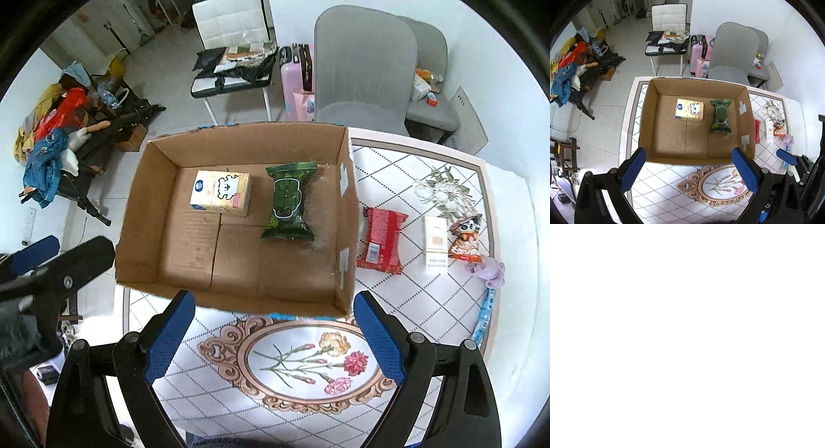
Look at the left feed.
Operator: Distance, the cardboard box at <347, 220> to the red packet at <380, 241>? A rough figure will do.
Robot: 8 centimetres
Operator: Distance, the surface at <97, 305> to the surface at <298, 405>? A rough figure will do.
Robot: 178 centimetres
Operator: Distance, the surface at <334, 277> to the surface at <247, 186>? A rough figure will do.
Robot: 20 centimetres
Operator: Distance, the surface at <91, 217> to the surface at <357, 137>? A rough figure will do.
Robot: 208 centimetres
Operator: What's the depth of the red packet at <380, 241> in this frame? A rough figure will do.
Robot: 31 centimetres
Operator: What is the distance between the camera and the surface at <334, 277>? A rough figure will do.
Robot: 33 centimetres
